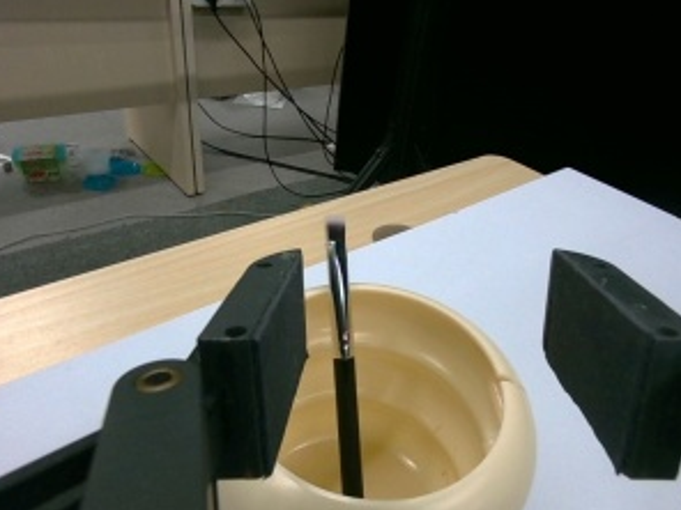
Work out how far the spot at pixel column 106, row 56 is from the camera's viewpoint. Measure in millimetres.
It's roughly 1383 mm from the lens.
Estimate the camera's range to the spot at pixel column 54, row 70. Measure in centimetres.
Around 134.3 cm.
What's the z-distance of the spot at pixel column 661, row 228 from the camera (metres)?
It's roughly 0.445 m from the lens.
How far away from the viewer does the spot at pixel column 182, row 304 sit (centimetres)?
Approximately 34.6 cm.
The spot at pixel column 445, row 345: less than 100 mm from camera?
No.
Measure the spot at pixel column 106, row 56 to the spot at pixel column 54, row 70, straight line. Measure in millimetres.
131 mm or so.
